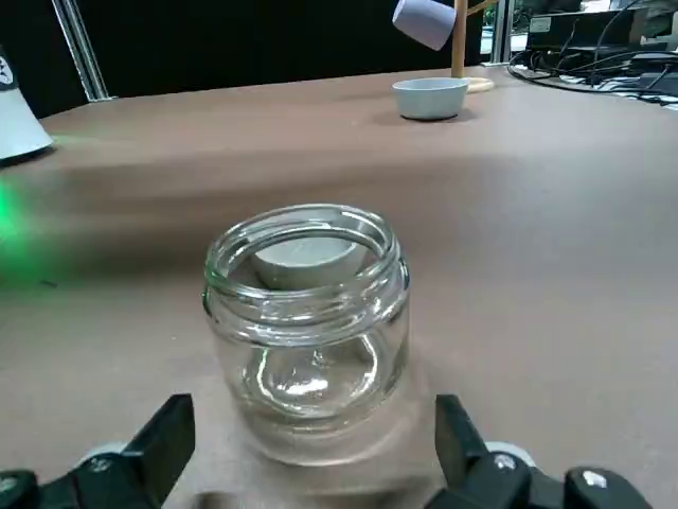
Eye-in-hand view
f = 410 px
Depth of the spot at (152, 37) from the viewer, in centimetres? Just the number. 110.6
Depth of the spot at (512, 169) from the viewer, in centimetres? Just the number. 41.4
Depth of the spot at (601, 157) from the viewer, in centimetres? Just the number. 42.4
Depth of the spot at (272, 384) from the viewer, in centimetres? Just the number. 18.0
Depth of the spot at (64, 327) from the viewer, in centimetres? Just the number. 24.1
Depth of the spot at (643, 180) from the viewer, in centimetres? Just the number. 36.3
